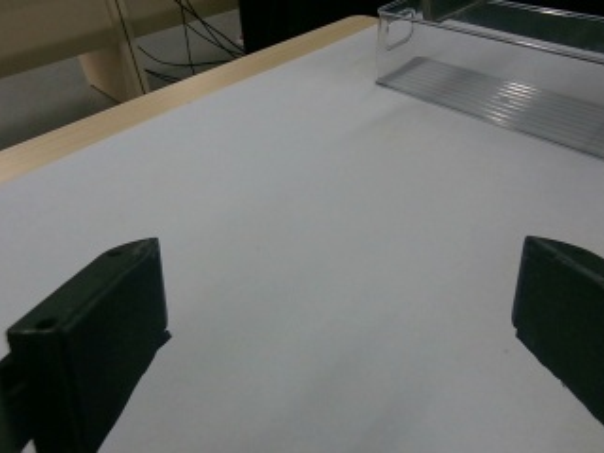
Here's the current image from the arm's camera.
Q: How far away from the viewer does the tray at pixel 552,85 sit (cm)?
A: 34.9 centimeters
Q: How far away from the viewer does the surface at 499,195 sit (cm)?
A: 30.5 centimeters
Q: How far away from the viewer does the surface at 306,100 sit (cm)?
A: 42.3 centimeters
Q: How far away from the viewer does the surface at 580,274 sit (cm)?
A: 7.6 centimeters
